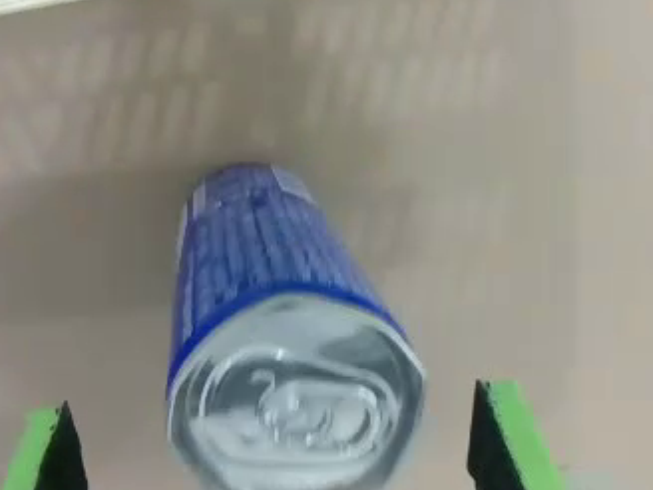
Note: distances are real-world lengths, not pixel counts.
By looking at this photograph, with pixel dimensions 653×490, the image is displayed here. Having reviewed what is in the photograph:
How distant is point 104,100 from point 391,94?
0.342ft

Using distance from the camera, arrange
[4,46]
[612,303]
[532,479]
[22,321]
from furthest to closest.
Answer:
[612,303] > [22,321] > [4,46] > [532,479]

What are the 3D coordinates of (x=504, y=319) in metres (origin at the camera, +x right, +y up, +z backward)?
(0.075, -0.031, -0.296)

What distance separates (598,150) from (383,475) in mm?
190

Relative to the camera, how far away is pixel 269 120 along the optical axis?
0.255 meters

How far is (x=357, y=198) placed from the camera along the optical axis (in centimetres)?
27.0

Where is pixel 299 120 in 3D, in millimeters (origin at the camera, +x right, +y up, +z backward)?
(-9, 45, -257)

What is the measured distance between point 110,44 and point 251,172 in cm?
6.7

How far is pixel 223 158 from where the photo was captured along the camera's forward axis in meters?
0.256

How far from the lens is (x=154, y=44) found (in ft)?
0.787

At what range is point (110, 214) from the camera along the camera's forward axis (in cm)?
25.3

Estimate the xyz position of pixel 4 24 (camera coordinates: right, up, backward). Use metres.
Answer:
(-0.112, 0.078, -0.227)

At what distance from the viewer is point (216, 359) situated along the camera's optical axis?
0.133 metres

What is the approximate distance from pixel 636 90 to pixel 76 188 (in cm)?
22.7

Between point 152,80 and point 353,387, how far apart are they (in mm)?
151

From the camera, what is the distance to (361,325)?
0.137m

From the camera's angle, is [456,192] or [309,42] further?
[456,192]

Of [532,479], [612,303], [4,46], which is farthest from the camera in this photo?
[612,303]

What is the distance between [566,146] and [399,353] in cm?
17.4

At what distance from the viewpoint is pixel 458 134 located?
0.886 feet

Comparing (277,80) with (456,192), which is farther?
(456,192)

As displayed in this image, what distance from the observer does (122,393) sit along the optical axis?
274 millimetres
